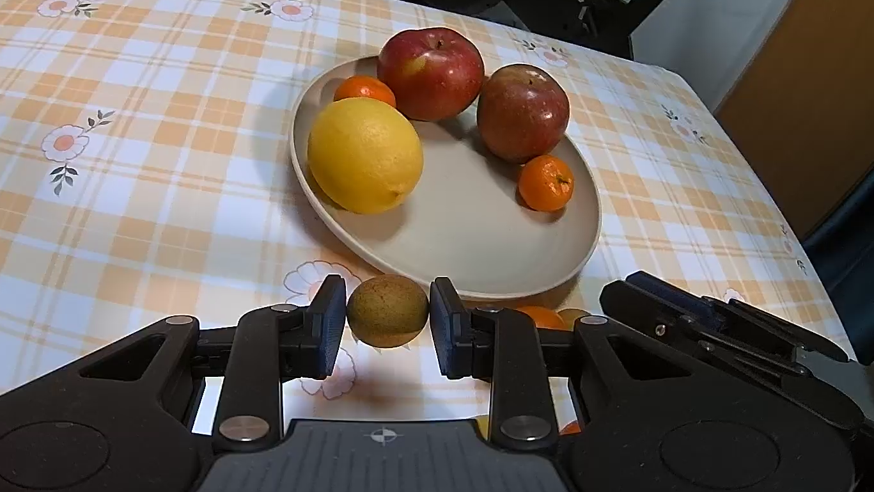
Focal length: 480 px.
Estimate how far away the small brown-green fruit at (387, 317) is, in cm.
14.9
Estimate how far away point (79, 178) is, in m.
0.224
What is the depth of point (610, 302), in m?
0.201
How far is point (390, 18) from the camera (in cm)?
43.4
